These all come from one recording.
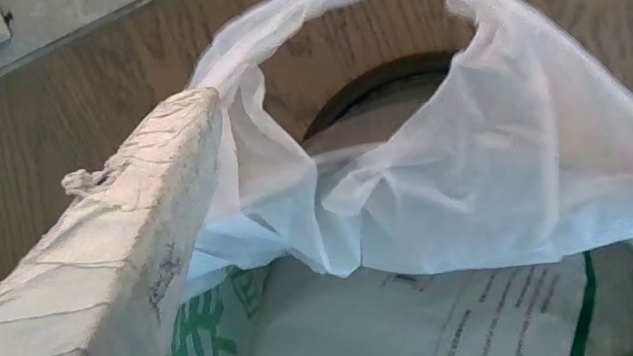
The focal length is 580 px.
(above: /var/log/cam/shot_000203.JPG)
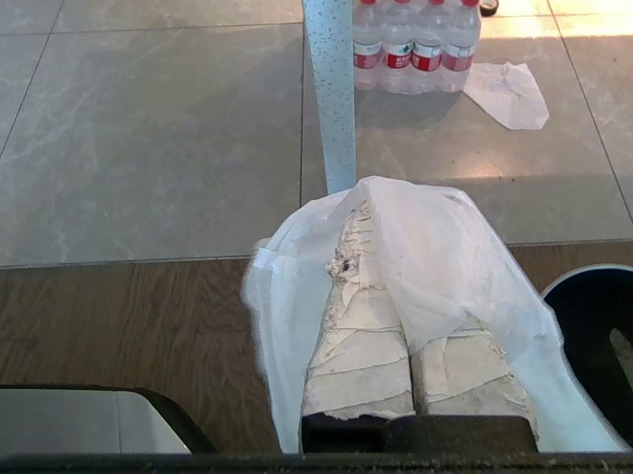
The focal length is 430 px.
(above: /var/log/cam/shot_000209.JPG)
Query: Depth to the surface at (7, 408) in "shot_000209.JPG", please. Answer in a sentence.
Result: That's 438 mm.
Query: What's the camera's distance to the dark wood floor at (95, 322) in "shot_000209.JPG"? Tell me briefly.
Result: Maybe 740 mm.
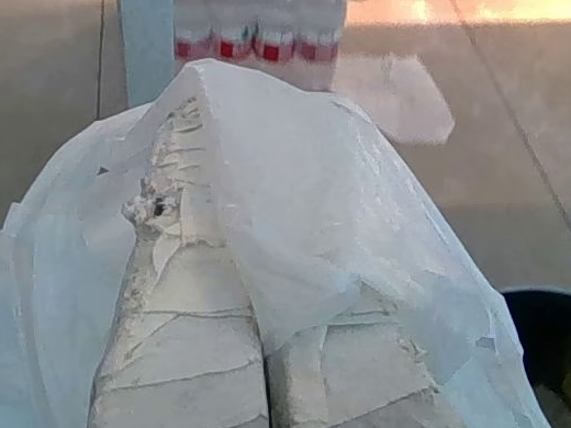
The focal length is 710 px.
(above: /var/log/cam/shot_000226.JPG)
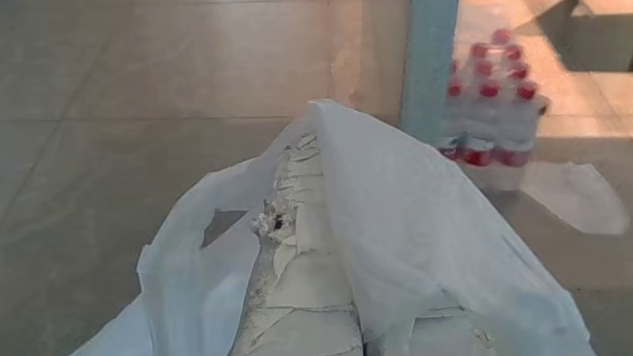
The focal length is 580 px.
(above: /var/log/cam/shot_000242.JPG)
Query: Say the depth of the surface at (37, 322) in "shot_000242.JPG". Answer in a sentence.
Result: It's about 870 mm away.
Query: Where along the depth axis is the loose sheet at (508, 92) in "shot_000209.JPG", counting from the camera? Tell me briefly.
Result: Roughly 901 mm from the viewpoint.
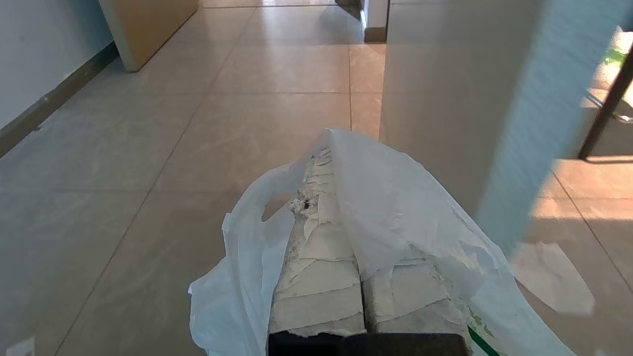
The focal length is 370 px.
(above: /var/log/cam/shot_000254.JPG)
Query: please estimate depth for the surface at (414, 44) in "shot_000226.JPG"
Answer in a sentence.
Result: It's roughly 1203 mm from the lens.
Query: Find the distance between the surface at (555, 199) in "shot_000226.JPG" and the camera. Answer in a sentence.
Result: The surface at (555, 199) in "shot_000226.JPG" sits about 1022 mm away.
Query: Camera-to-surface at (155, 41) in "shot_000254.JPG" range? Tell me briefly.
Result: About 1901 mm from the camera.
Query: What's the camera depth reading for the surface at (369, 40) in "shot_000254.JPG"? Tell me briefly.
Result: Looks like 1967 mm.
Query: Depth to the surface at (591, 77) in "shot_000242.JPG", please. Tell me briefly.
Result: 1413 mm, roughly.
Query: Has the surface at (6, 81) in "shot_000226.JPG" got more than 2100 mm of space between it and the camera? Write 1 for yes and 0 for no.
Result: 0
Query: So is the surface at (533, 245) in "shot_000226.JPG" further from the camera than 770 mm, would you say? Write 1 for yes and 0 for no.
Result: 1
